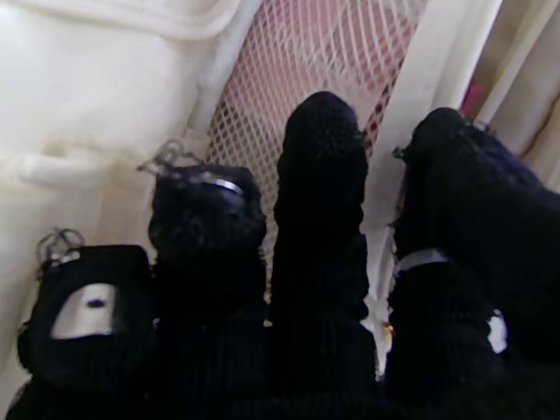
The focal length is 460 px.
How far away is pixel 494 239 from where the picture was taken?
7.1 centimetres

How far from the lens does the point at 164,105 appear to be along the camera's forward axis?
13.5cm

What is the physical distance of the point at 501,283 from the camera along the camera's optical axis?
0.229 feet

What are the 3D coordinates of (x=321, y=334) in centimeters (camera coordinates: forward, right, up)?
(9.8, 0.9, -2.6)

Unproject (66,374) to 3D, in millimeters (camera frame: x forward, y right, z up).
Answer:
(73, -33, -25)

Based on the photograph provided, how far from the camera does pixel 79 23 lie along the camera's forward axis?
96 mm

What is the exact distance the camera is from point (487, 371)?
97 millimetres

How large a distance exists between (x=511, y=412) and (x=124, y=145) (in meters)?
0.110

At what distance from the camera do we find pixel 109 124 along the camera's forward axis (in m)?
0.118

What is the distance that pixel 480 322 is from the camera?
104 millimetres

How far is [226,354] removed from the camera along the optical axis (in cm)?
8.3

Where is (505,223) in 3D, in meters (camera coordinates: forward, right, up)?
(0.070, 0.035, -0.002)

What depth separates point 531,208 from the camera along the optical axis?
68mm
